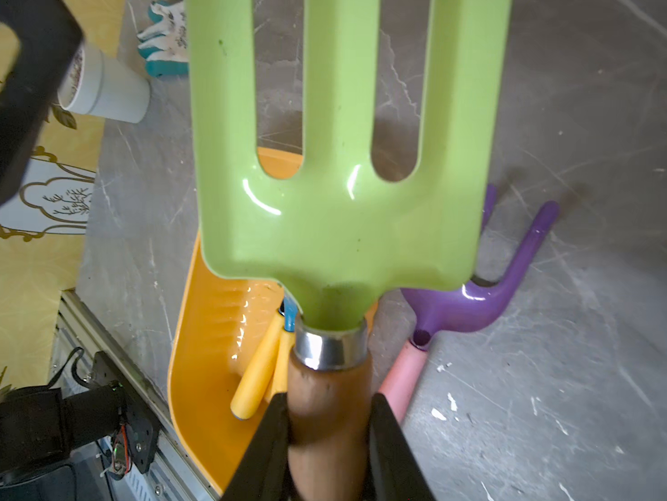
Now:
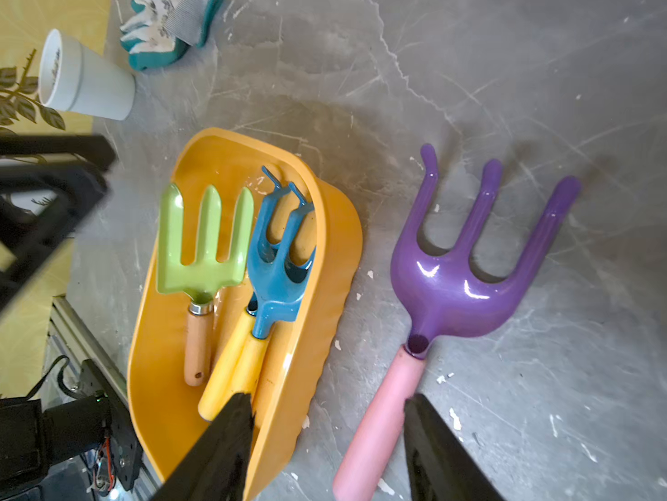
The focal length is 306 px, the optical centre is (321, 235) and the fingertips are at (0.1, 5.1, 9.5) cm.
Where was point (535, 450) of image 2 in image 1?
[518, 427]
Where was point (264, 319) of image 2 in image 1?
[291, 318]
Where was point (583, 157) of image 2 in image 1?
[563, 184]
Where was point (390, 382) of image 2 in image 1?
[397, 371]
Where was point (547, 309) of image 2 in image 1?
[531, 309]
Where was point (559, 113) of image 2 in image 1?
[545, 145]
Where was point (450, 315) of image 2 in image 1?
[450, 313]
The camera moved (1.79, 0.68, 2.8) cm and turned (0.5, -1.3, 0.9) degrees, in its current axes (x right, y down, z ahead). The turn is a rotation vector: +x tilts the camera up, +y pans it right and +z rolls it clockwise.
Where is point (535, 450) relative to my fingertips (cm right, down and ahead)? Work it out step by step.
Same point in image 1: (518, 427)
Lens distortion: small, but non-square pixels can throw off triangulation
Depth ≈ 15.6 cm
Right of the camera ≈ 10.9 cm
Down from the camera ≈ 10.3 cm
From the fingertips = (right, down, depth) - fingertips = (10.9, 10.3, 15.6) - (0.1, 5.1, 9.5) = (10.8, 5.2, 6.1) cm
Between the fingers? no
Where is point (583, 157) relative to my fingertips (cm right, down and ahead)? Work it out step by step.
Same point in image 1: (563, 184)
Lens distortion: small
Corrected for the turn = (563, 184) rotated by (-0.5, 1.3, -0.9) degrees = (573, 182)
Disparity in y = 182 - 157 = 25 px
Pixels from centre = 182 - 235 = -53 px
Depth = (focal length · move down - pixels from centre · move ahead) / disparity = (306 · 0.68 - (-53) · 2.8) / 25 = (208.08 - (-148.4)) / 25 = 356.48 / 25 = 14.3 cm
Right of the camera ≈ 12.3 cm
Down from the camera ≈ -3.4 cm
From the fingertips = (right, down, depth) - fingertips = (12.3, -3.4, 14.3) - (0.1, 5.1, 9.5) = (12.2, -8.5, 4.8) cm
Between the fingers? no
